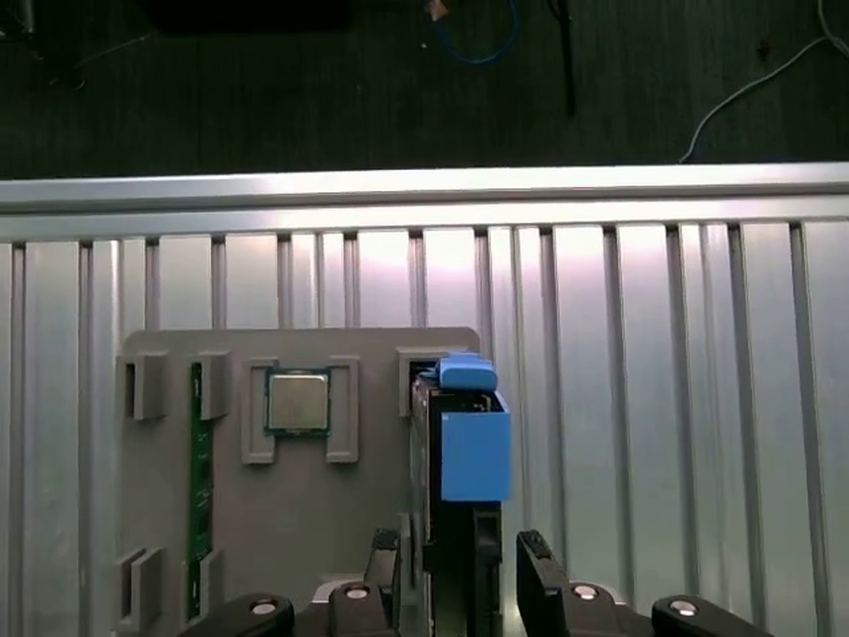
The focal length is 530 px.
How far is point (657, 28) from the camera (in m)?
1.176
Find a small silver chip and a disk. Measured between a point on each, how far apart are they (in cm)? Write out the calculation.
Small silver chip: at (299, 400), depth ≈ 28.9 cm
Disk: at (466, 450), depth ≈ 15.3 cm
Difference across the image ≈ 8.1 cm
Depth difference = 28.9 - 15.3 = 13.6 cm
Total distance = √(difference across the image² + depth difference²) = √(8.1² + 13.6²) = 15.8 cm
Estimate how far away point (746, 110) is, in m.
1.167
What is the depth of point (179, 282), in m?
0.309
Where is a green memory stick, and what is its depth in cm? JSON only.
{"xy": [200, 466], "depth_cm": 28.3}
